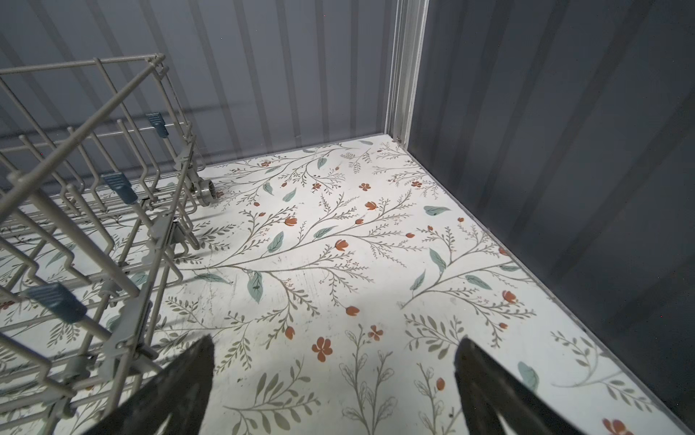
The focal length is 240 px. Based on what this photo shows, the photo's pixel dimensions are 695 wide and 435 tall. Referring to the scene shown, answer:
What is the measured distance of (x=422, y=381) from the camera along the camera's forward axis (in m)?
0.179

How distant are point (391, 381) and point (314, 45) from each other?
0.426 metres

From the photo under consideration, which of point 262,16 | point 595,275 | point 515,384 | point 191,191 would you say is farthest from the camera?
point 262,16

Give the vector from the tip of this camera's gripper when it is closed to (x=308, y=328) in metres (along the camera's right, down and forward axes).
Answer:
(-0.021, 0.044, 0.117)

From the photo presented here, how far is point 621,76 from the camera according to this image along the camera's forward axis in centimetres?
18.3

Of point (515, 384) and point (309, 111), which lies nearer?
point (515, 384)

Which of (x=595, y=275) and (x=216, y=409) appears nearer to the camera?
(x=216, y=409)

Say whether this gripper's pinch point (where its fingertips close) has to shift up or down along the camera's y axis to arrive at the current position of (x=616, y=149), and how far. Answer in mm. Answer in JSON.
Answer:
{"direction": "up", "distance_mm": 97}

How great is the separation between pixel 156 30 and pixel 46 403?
387mm

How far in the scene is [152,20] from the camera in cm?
31.9

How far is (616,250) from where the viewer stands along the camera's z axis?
0.207m

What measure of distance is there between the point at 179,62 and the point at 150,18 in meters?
0.052

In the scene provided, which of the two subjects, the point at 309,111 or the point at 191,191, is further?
the point at 309,111

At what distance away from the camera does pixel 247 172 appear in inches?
15.47

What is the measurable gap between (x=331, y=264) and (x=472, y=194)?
0.240 meters

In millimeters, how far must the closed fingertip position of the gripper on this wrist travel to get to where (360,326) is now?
126

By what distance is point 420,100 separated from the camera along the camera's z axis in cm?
43.2

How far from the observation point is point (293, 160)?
41.4cm

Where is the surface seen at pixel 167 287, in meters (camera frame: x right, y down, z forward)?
(-0.169, 0.071, 0.246)

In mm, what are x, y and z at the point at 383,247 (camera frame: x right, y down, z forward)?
(54, 37, 272)

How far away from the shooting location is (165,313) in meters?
0.227

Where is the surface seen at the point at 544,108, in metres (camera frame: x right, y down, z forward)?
(0.206, -0.095, 0.239)

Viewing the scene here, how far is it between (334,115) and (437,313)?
0.368 meters

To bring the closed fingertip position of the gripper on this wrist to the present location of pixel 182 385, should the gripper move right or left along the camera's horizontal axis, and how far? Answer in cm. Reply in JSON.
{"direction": "left", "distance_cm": 4.4}

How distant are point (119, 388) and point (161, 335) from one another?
11.1 centimetres

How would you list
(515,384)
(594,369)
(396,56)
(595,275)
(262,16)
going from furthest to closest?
(396,56) > (262,16) > (595,275) > (594,369) > (515,384)

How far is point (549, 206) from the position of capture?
0.832 ft
